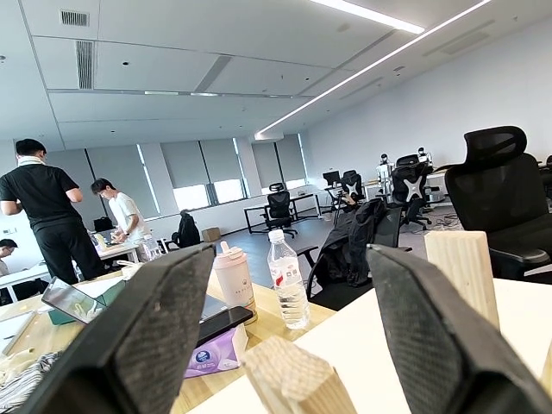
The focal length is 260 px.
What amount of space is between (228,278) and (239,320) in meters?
0.131

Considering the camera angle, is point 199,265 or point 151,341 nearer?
point 151,341

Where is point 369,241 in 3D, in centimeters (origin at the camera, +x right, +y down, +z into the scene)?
(41.0, 6.4, 126.4)

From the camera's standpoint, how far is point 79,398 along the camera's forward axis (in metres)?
0.047

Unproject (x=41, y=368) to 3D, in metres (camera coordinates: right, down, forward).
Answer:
(-0.504, 0.291, 0.533)

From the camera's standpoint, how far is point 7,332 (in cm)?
84.0

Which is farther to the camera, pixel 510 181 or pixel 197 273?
pixel 510 181

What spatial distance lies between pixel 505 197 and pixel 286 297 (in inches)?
40.37

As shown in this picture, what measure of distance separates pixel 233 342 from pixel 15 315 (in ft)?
3.698

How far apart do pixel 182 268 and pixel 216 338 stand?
488 millimetres

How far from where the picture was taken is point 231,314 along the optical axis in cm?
56.2

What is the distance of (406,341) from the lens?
75 millimetres

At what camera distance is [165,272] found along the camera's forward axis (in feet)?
0.221

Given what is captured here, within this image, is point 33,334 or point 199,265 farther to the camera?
point 33,334

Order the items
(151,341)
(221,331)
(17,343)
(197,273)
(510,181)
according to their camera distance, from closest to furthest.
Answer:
(151,341) < (197,273) < (221,331) < (17,343) < (510,181)

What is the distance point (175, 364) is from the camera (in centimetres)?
7.0

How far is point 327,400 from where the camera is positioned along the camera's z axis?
85mm

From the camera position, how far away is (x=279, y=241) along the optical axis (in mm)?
571

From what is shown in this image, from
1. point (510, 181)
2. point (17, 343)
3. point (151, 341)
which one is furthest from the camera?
point (510, 181)

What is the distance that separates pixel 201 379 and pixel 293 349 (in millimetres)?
477

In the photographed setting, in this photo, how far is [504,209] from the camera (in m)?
1.038

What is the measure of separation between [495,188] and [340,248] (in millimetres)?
683

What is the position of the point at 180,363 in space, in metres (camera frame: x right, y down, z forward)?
(-0.029, 0.037, 0.072)
